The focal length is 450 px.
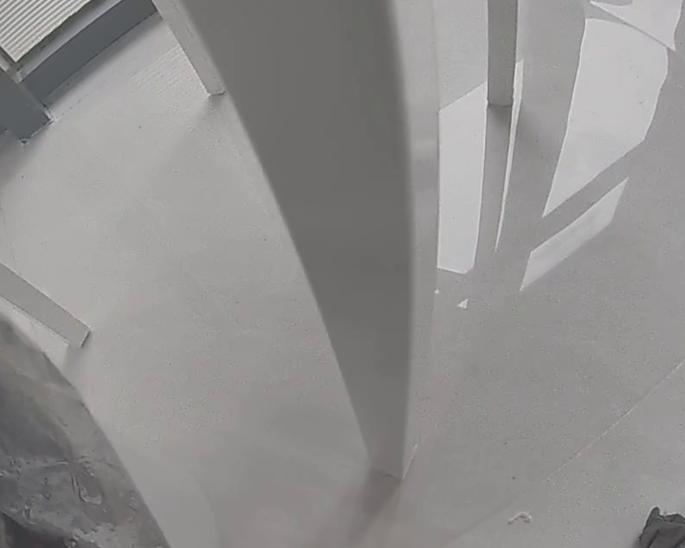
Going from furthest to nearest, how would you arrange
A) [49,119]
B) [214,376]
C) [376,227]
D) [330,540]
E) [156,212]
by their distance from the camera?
1. [49,119]
2. [156,212]
3. [214,376]
4. [330,540]
5. [376,227]

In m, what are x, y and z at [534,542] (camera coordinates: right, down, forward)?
(0.138, 0.161, 0.268)

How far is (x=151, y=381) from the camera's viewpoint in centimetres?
36.8

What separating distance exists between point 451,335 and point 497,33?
0.264m

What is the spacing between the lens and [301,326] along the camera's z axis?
1.231 ft

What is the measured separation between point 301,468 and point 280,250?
7.75 inches

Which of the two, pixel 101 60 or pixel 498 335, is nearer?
pixel 498 335

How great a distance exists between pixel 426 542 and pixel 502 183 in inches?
11.75

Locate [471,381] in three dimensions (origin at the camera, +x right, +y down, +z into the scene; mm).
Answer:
(96, 73, 333)

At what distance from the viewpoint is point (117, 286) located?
43.5cm

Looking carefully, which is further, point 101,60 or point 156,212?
point 101,60

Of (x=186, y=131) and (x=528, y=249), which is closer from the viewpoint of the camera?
(x=528, y=249)

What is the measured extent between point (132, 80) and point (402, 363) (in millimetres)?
701

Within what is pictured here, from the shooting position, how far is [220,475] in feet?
1.044

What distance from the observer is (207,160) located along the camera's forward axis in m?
0.506

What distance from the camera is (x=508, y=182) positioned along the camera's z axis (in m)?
0.419

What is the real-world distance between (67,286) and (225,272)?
0.201m

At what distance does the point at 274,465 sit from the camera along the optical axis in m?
0.318

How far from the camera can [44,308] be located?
353 millimetres

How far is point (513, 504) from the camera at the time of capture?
0.284m

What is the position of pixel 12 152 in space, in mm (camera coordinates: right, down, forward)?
(-539, -245, 643)

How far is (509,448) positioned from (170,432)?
264 mm

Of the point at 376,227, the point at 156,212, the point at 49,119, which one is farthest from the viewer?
the point at 49,119
